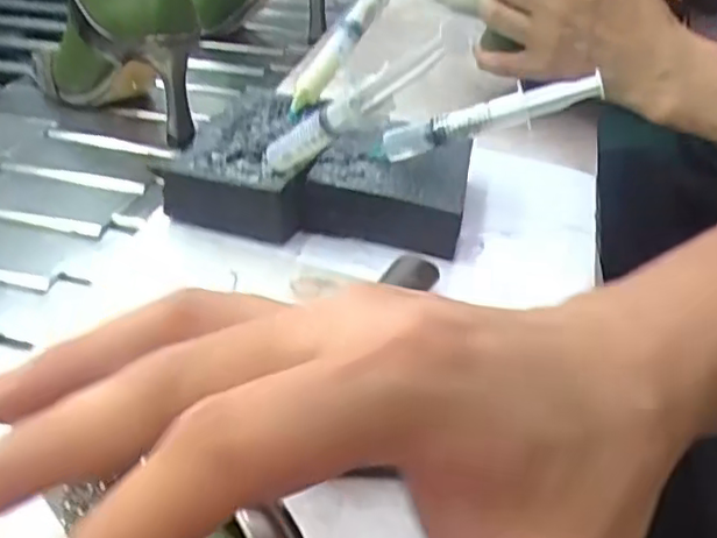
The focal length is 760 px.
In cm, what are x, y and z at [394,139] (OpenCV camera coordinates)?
(2.0, -7.4, 43.0)

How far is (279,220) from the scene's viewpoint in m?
0.41

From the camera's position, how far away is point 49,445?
162 millimetres

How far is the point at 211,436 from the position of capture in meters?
0.14

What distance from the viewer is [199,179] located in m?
0.41

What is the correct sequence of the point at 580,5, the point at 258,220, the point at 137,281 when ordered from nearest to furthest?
the point at 258,220
the point at 137,281
the point at 580,5

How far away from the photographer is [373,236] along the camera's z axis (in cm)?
42.3

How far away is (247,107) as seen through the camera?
1.601 ft

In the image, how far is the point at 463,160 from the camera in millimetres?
423

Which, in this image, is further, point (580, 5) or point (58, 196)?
point (58, 196)

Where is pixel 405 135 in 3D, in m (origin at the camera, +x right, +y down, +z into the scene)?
(0.027, -0.075, 0.428)

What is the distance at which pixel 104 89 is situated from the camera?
26.34 inches

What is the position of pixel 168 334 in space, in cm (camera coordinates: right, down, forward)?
(-4.7, 1.6, 18.8)

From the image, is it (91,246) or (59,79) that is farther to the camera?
(59,79)

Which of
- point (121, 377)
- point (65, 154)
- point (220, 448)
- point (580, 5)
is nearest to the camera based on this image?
point (220, 448)

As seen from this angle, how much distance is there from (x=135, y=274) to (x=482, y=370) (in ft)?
1.14

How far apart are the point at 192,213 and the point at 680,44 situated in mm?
343

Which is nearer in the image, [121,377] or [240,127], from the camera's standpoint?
[121,377]

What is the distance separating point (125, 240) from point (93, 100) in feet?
0.72

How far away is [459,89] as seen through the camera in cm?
61.7

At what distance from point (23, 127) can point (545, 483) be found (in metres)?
0.62

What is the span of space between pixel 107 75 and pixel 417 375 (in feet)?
1.93

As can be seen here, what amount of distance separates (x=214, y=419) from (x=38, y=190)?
0.50 meters
